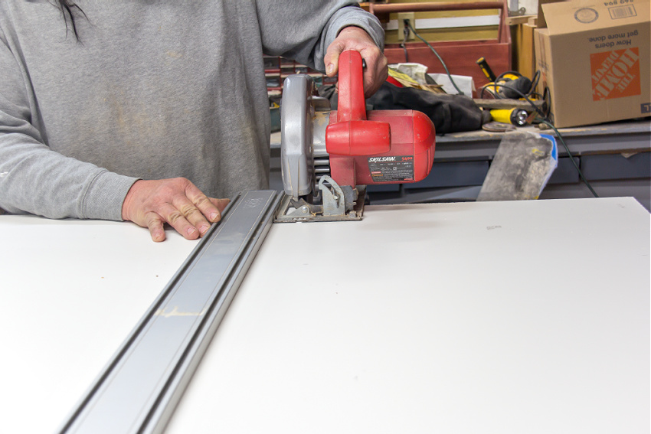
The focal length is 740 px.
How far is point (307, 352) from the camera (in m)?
0.766
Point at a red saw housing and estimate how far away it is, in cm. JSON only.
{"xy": [374, 136], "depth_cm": 94.5}
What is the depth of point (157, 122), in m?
1.284
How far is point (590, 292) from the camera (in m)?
0.834
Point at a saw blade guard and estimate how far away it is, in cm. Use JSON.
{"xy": [297, 136], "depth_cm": 98.8}
